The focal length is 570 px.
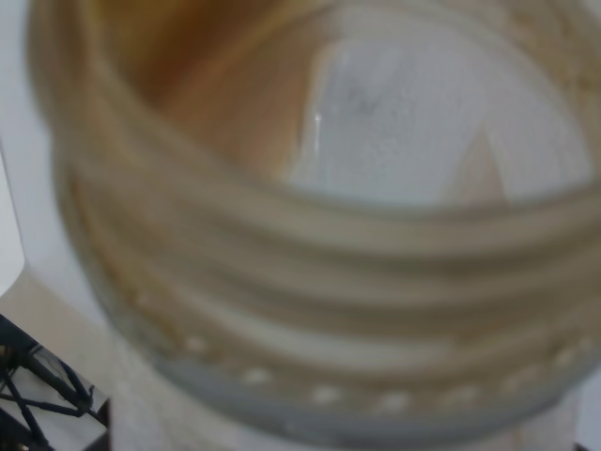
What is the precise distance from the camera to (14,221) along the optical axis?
36.3 cm

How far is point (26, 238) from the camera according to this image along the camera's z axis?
1.304 ft

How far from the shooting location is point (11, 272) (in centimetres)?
40.9

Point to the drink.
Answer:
(320,235)
